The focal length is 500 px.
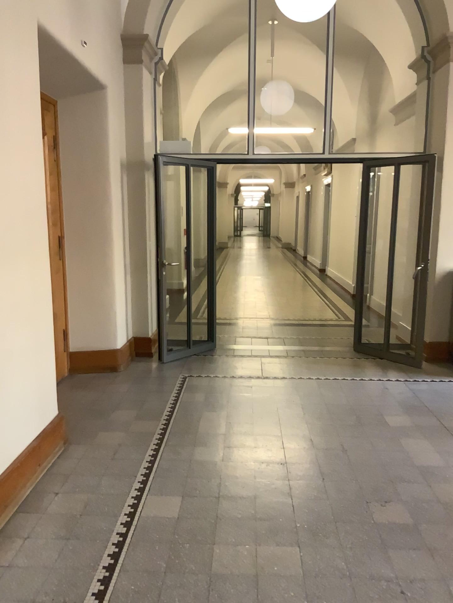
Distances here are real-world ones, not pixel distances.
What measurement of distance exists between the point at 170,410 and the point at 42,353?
4.24 feet

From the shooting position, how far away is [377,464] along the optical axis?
3115 mm

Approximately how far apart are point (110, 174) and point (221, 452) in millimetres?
2868

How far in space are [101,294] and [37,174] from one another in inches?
84.8

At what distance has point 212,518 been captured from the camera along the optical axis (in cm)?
256

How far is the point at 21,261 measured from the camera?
2.79m

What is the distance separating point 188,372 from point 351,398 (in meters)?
1.55

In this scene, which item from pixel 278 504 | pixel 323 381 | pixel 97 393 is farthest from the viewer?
pixel 323 381

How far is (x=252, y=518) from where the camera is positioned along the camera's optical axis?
257 cm

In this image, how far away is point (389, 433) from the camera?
3.56m

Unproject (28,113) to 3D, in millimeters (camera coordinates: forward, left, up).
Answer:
(2725, 1069, 987)

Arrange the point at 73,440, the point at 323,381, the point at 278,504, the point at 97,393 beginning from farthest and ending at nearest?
the point at 323,381 → the point at 97,393 → the point at 73,440 → the point at 278,504

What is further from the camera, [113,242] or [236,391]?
[113,242]

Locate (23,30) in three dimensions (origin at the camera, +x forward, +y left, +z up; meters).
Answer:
(2.69, 1.08, 1.42)

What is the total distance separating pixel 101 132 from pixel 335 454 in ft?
11.2

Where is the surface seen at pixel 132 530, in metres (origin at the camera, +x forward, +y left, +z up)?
(2.46, 0.46, -1.15)

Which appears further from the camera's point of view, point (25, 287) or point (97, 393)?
point (97, 393)

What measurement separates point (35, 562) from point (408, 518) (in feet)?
5.91

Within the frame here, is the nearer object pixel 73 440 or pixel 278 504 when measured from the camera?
pixel 278 504

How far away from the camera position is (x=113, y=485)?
2.85 metres

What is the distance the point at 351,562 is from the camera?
2.24 m

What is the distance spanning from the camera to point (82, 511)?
2.60m

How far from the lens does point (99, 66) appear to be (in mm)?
4332
